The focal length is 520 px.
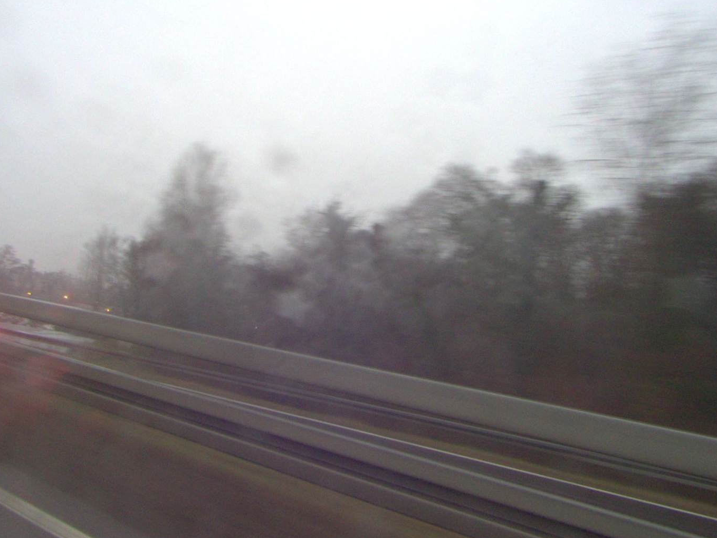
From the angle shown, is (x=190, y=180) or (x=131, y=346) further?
(x=190, y=180)

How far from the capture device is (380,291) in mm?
44838

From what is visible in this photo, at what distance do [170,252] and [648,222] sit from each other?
3805 centimetres

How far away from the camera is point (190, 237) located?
161 ft

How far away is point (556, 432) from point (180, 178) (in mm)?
40180

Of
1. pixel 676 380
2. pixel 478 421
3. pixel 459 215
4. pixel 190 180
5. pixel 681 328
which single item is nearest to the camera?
pixel 478 421

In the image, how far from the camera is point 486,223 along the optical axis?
2217 inches

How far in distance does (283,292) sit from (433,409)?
65.6 feet

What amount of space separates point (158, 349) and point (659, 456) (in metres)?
17.7

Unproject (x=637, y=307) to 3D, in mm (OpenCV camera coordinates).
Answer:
(13733, 1896, 27424)

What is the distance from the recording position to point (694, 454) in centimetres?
1662

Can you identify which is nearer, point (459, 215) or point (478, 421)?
point (478, 421)

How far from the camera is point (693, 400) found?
833 inches

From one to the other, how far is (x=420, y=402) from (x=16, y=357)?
721 inches

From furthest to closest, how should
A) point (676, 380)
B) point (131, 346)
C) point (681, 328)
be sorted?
point (681, 328) > point (676, 380) > point (131, 346)

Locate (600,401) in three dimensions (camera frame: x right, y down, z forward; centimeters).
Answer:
(987, 527, 2231)

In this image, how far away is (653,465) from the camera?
16.9 m

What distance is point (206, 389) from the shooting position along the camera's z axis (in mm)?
21195

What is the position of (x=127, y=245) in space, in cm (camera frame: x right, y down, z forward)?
(-1283, -130, 2787)

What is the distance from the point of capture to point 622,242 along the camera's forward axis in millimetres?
29933

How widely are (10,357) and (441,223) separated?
52105mm

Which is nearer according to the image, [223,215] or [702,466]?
[702,466]

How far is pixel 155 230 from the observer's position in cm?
4900
